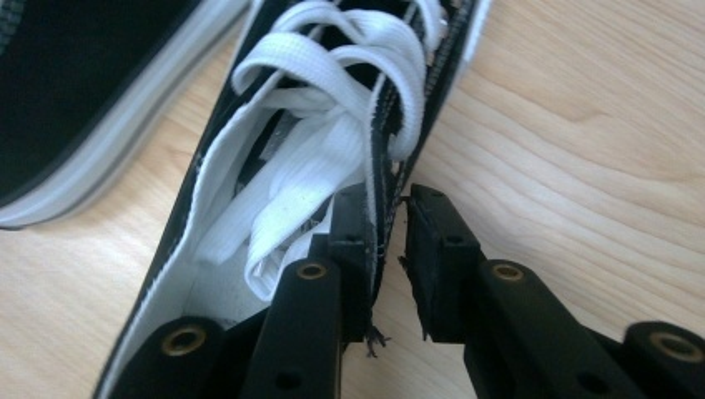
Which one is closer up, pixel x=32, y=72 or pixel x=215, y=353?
pixel x=215, y=353
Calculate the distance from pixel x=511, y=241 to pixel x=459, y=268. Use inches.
3.7
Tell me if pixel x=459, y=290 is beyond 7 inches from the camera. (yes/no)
No.
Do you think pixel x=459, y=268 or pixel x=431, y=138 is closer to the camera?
pixel x=459, y=268
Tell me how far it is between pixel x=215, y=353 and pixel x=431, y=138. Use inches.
5.3
